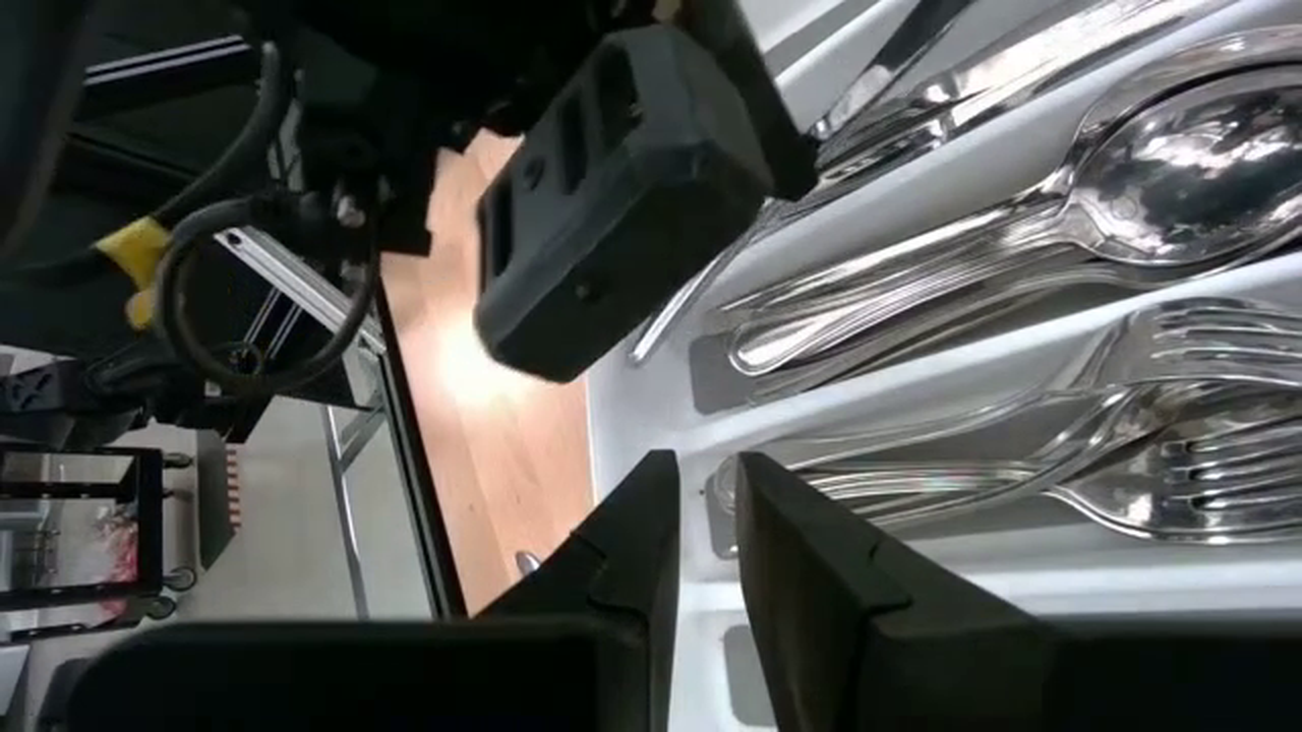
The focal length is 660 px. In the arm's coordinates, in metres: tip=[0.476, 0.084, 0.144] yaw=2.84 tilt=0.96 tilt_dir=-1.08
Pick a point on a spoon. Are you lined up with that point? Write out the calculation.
Spoon: pixel (1172, 192)
Where the gripper would land if lowered vertically: (979, 506)
Offset right in the picture ≈ 0.060 m
Offset up in the picture ≈ 0.068 m
Picture right, in the arm's axes = (cos(yaw), sin(yaw)) = (cos(2.84), sin(2.84)) = (-0.955, 0.297)
Picture up, in the arm's axes = (-sin(yaw), cos(yaw)) = (-0.297, -0.955)
Move = offset right * picture right + offset up * picture up = 0.060 * (-0.955, 0.297) + 0.068 * (-0.297, -0.955) = (-0.077, -0.047) m
New position = tip + move = (0.476, 0.084) + (-0.077, -0.047) = (0.399, 0.037) m
Length of the move = sqrt((-0.077)^2 + (-0.047)^2) = 0.090 m
Lined up (within 0.02 m)? 0.090 >= 0.02, so no
